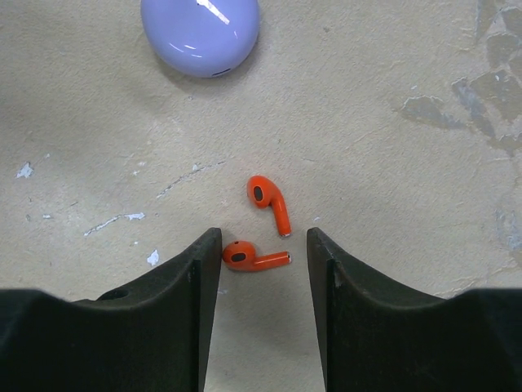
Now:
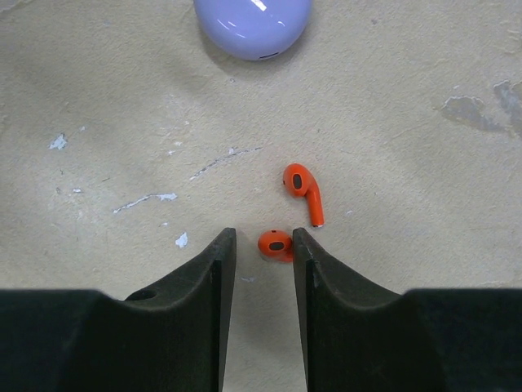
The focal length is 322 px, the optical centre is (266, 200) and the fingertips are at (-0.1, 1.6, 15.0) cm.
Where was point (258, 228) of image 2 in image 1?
[227, 241]
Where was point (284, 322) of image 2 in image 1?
[261, 331]
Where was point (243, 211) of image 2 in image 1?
[211, 225]
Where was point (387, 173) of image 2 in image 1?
[351, 177]
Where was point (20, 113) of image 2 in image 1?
out of view
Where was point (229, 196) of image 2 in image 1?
[196, 211]
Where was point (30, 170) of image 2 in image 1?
[0, 200]
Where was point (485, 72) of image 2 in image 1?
[442, 70]
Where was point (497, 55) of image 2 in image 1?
[452, 54]
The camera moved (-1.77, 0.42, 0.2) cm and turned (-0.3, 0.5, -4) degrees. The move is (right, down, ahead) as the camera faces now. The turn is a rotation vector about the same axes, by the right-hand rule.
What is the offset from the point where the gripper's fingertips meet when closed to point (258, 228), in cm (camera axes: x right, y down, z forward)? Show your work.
Same point in image 1: (227, 241)
Lens distortion: small
Corrected for the turn = (227, 241) rotated by (0.3, -0.5, 4) degrees = (221, 236)
Shift in x = 221 - 258 = -37 px
Pixels from centre = 221 - 266 = -45 px
Depth = (focal length * move right - pixels from centre * move ahead) / shift = (322 * (-1.77) - (-45) * 0.2) / (-37) = (-569.94 - (-9)) / (-37) = -560.94 / (-37) = 15.2 cm
Right of the camera = (x - centre x) * depth / focal length = (258 - 266) * 15.2 / 322 = -0.4 cm
Down from the camera = (y - centre y) * depth / focal length = (228 - 200) * 15.2 / 322 = 1.3 cm
Offset = (right, down, depth) - fingertips = (-0.4, 1.3, 15.2) - (-0.1, 1.6, 15.0) = (-0.3, -0.3, 0.2) cm
Between the fingers? yes
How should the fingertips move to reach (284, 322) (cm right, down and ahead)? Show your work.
Same point in image 1: (261, 331)
Lens distortion: small
Corrected for the turn = (261, 331) rotated by (0.3, -0.5, 4) degrees = (249, 328)
Shift in x = 249 - 284 = -35 px
Pixels from centre = 249 - 266 = -17 px
Depth = (focal length * move right - pixels from centre * move ahead) / shift = (322 * (-1.77) - (-17) * 0.2) / (-35) = (-569.94 - (-3.4)) / (-35) = -566.54 / (-35) = 16.2 cm
Right of the camera = (x - centre x) * depth / focal length = (284 - 266) * 16.2 / 322 = 0.9 cm
Down from the camera = (y - centre y) * depth / focal length = (322 - 200) * 16.2 / 322 = 6.1 cm
Offset = (right, down, depth) - fingertips = (0.9, 6.1, 16.2) - (-0.1, 1.6, 15.0) = (1.0, 4.5, 1.2) cm
Between the fingers? no
